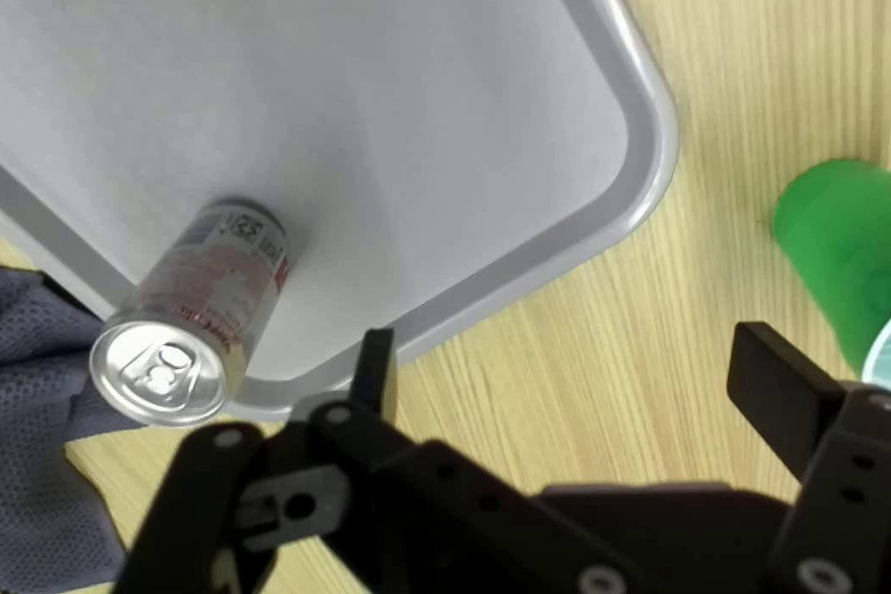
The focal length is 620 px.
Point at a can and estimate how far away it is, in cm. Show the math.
Location: (218, 279)
Endpoints: (124, 414), (282, 226)
Size in pixels = sqrt((282 - 124)**2 + (414 - 226)**2) = 246 px
Physical size ~ 11.4 cm
Distance from the camera = focal length * physical size / size in pixels = 620 * 11.4 / 246 = 28.7 cm
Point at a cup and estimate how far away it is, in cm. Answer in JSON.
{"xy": [859, 245], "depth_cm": 24.9}
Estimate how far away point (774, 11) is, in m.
0.273
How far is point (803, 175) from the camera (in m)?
0.310
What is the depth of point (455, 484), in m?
0.087
